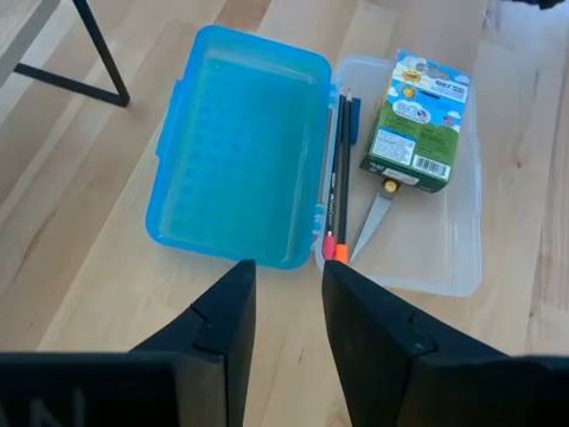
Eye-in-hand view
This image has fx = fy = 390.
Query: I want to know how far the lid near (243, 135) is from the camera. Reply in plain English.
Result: Seen from the camera, the lid near (243, 135) lies at a depth of 36.5 cm.
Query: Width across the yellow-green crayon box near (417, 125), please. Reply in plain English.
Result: In reality, the yellow-green crayon box near (417, 125) is 7.3 cm wide.
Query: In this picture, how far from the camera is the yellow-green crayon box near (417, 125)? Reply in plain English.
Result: The camera is separated from the yellow-green crayon box near (417, 125) by 33.9 cm.
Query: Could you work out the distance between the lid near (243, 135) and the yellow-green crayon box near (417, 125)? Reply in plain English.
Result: Measured point to point, the lid near (243, 135) and the yellow-green crayon box near (417, 125) are 15.7 cm apart.
